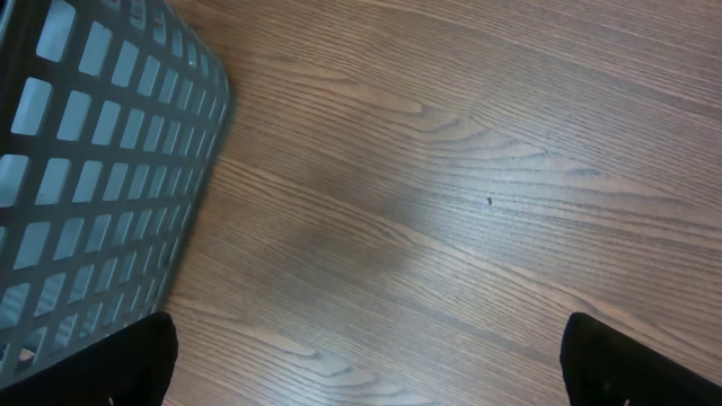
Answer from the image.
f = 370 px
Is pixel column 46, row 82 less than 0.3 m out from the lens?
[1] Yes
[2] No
1
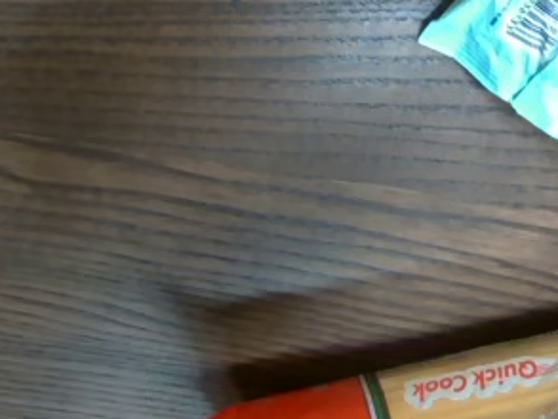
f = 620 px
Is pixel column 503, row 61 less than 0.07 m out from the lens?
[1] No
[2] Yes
1
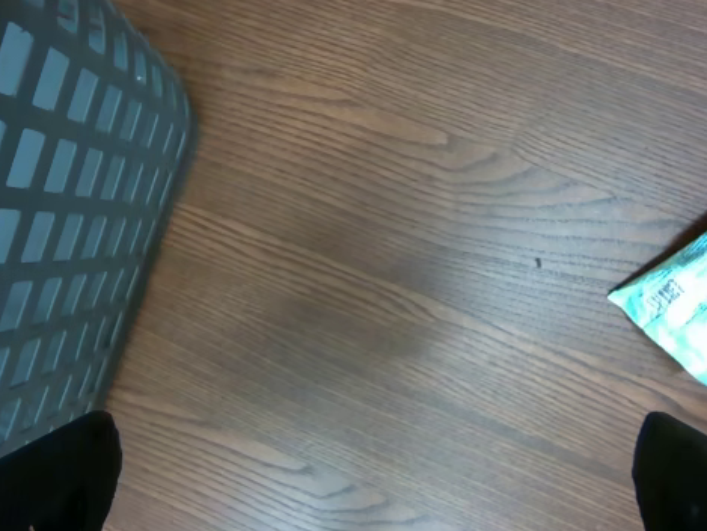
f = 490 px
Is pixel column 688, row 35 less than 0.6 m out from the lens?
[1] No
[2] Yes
2
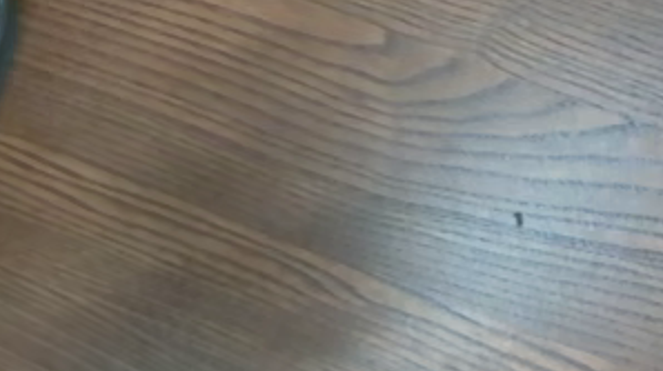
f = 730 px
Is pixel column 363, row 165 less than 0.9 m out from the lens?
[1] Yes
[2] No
1
